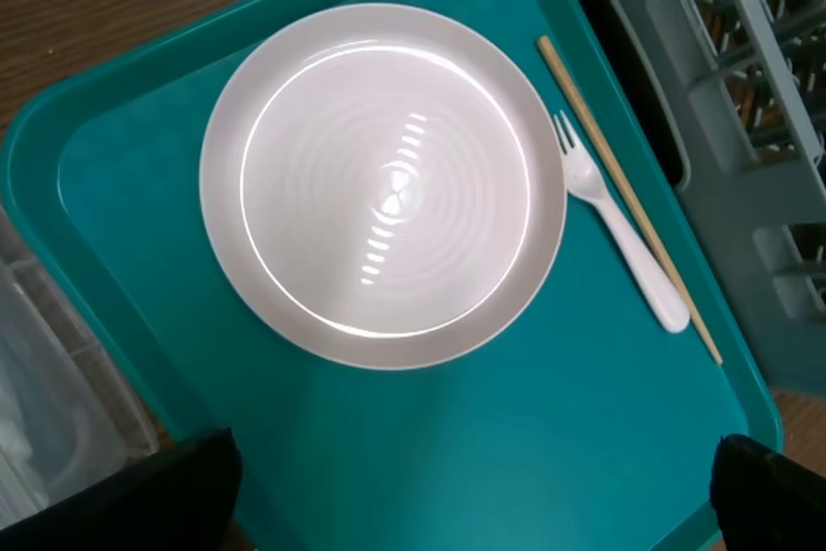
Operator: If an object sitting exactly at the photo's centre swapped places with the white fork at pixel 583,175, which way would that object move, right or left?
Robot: right
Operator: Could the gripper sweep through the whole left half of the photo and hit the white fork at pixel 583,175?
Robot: no
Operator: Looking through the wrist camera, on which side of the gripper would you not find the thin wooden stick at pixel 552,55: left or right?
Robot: left
